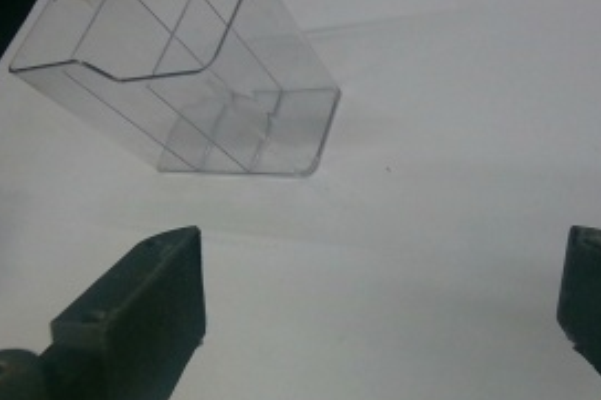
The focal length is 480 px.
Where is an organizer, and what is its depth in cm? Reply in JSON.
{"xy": [166, 49], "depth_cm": 21.9}
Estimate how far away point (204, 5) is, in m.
0.23
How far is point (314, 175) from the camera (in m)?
0.26
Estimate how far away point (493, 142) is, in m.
0.21
